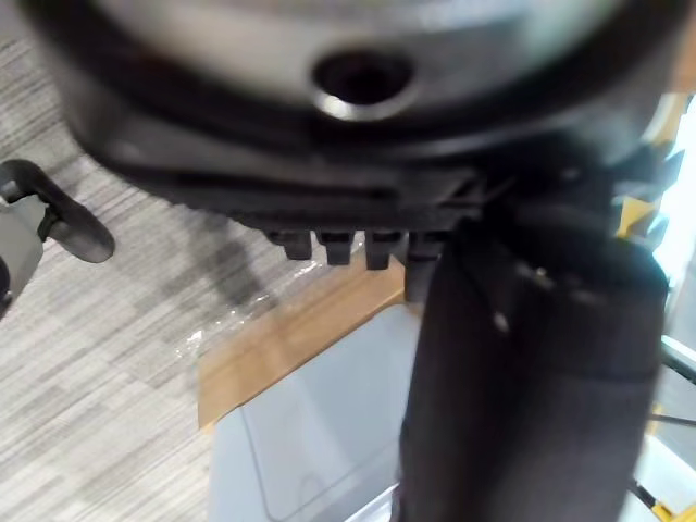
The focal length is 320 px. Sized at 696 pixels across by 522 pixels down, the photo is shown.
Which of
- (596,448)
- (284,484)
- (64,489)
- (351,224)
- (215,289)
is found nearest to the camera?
(596,448)

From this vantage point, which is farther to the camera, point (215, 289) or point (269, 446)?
point (215, 289)

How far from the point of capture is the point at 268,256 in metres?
0.764

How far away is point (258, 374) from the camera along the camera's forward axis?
635 millimetres

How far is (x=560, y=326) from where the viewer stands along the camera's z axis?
0.043 m

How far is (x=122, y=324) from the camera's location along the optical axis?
2.341 ft

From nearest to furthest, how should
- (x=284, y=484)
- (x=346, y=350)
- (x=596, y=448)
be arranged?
(x=596, y=448) < (x=284, y=484) < (x=346, y=350)

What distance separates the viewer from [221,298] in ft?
2.561

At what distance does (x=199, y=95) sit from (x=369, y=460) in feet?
1.545

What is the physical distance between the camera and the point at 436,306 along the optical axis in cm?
6.0

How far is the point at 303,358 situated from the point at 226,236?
1.018ft

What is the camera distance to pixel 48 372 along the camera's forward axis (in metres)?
0.705

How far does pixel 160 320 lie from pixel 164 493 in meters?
0.836

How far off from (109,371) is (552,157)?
980 millimetres

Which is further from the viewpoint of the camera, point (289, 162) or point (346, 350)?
point (346, 350)

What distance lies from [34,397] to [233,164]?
3.368 feet

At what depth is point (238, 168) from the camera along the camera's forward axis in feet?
0.163

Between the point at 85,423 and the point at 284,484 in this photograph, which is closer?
the point at 284,484

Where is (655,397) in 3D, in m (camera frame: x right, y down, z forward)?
(0.039, 0.015, 0.043)

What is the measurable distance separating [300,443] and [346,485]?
10.5cm

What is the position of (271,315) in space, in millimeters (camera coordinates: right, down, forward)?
(-198, 76, 709)

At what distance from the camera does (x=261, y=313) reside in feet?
2.379

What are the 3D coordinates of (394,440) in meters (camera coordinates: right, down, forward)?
(0.043, 0.212, 0.435)
